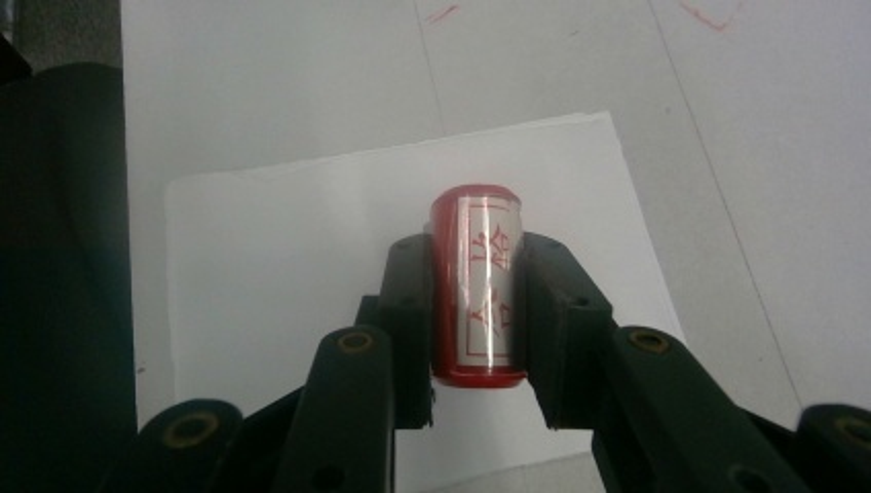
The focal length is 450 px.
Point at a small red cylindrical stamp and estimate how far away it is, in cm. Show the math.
Pixel: (475, 210)
Opposite edges: (477, 185), (479, 386)
Span in pixels = √((479 - 477)² + (386 - 185)²) = 201 px
Actual span ≈ 4.3 cm
Distance from the camera = focal length · actual span / span in pixels = 450 · 4.3 / 201 = 9.6 cm
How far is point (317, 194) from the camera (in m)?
0.146
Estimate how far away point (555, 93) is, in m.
0.162
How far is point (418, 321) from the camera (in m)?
0.077
